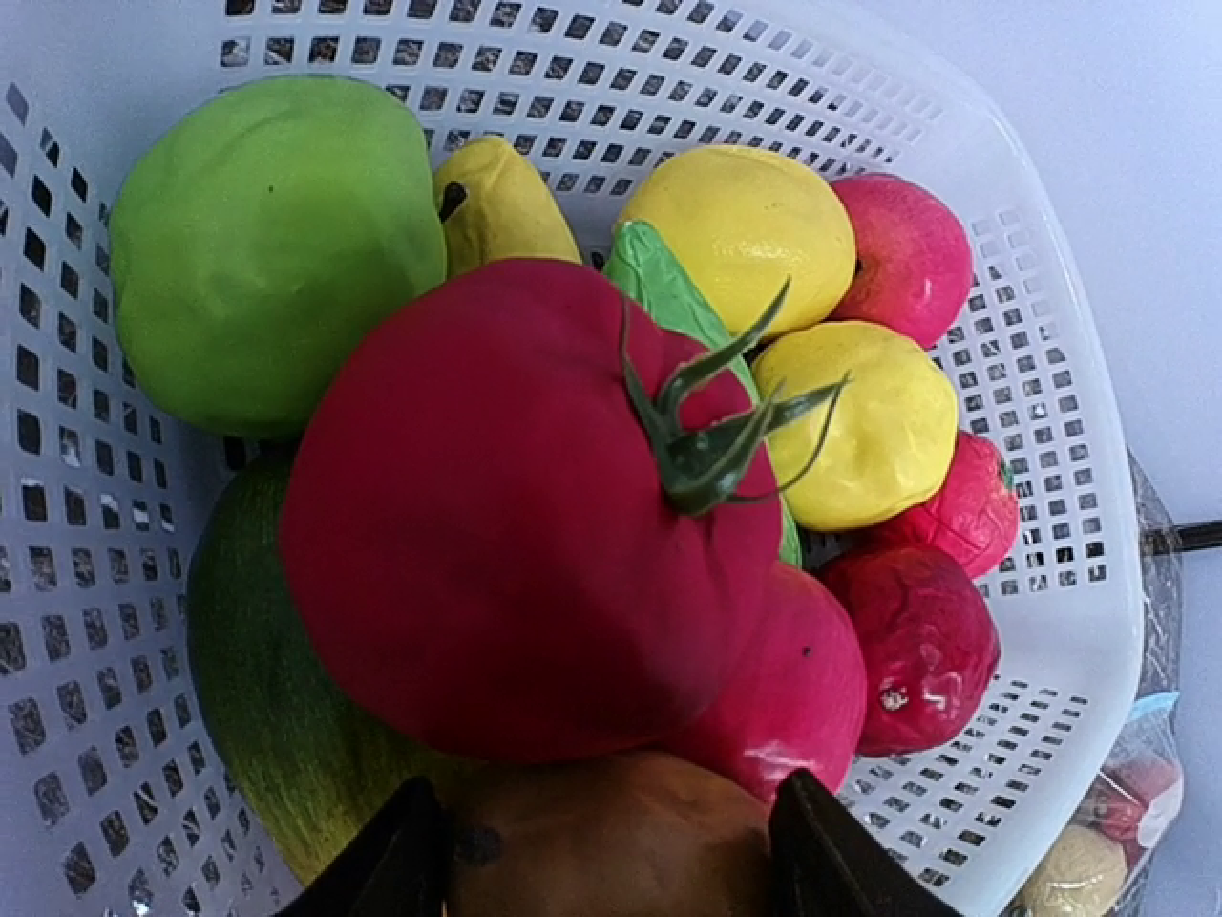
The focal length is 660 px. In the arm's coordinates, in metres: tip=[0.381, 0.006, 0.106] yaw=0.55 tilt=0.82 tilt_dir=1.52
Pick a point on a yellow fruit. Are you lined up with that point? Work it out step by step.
Yellow fruit: pixel (749, 220)
Where the gripper would land if it went straight down: (609, 808)
Gap right in the image ≈ 0.064 m
Gap up in the image ≈ 0.137 m
Image right, in the arm's axes = (cos(yaw), sin(yaw)) = (cos(0.55), sin(0.55)) = (0.853, 0.523)
Image up, in the arm's axes = (-sin(yaw), cos(yaw)) = (-0.523, 0.853)
Move = gap right * image right + gap up * image up = 0.064 * (0.853, 0.523) + 0.137 * (-0.523, 0.853) = (-0.017, 0.150) m
Target = tip + move = (0.381, 0.006) + (-0.017, 0.150) = (0.364, 0.156) m
Distance to move = sqrt((-0.017)^2 + 0.150^2) = 0.151 m
Lined up (within 0.02 m)? 0.151 >= 0.02, so no
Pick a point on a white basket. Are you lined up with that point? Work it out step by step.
White basket: pixel (125, 816)
Where the gripper would land if it went straight down: (609, 808)
Gap right in the image ≈ -0.076 m
Gap up in the image ≈ -0.006 m
Image right, in the arm's axes = (cos(yaw), sin(yaw)) = (cos(0.55), sin(0.55)) = (0.853, 0.523)
Image up, in the arm's axes = (-sin(yaw), cos(yaw)) = (-0.523, 0.853)
Move = gap right * image right + gap up * image up = -0.076 * (0.853, 0.523) + (-0.006) * (-0.523, 0.853) = (-0.062, -0.045) m
Target = tip + move = (0.381, 0.006) + (-0.062, -0.045) = (0.319, -0.039) m
Distance to move = sqrt((-0.062)^2 + (-0.045)^2) = 0.077 m
Lined up (within 0.02 m)? 0.077 >= 0.02, so no
